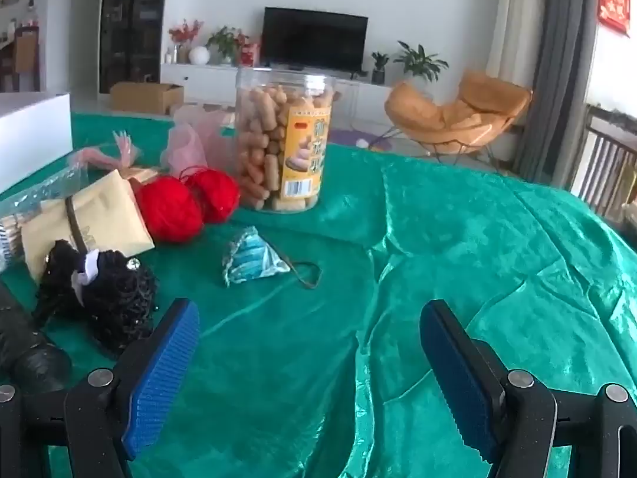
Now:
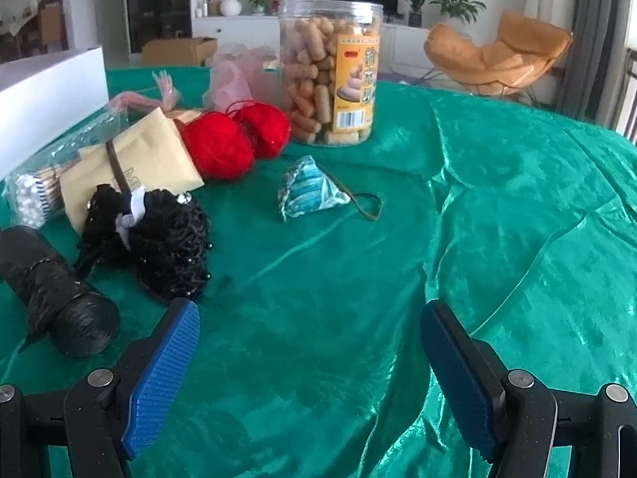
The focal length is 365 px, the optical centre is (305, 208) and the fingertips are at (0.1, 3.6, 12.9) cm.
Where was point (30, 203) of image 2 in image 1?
out of view
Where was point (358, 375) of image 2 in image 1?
[288, 433]
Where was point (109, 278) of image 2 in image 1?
[63, 329]
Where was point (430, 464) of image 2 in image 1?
out of view
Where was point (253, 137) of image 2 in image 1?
[204, 203]
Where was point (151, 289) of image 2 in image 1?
[102, 344]
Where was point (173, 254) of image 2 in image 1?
[122, 314]
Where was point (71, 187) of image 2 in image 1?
[32, 238]
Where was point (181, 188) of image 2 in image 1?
[132, 250]
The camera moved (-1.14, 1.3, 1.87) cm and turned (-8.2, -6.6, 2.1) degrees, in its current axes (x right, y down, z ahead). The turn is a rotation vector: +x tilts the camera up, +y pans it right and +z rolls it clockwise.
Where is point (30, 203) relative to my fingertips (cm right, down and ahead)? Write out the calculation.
In image 1: out of view, so can't triangulate
Depth ≈ 22.7 cm
Right of the camera ≈ -21.7 cm
Down from the camera ≈ -0.4 cm
Offset = (right, down, depth) − fingertips = (-21.7, -0.4, 22.7) − (0.1, 3.6, 12.9) = (-21.8, -4.0, 9.8) cm
Would the fingertips close on that exact spot? no
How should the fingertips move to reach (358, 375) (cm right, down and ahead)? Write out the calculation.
In image 1: (288, 433)
Lens distortion: too large to triangulate
Depth ≈ 17.0 cm
Right of the camera ≈ 2.7 cm
Down from the camera ≈ 8.5 cm
Offset = (right, down, depth) − fingertips = (2.7, 8.5, 17.0) − (0.1, 3.6, 12.9) = (2.6, 4.9, 4.1) cm
Would the fingertips close on that exact spot? no
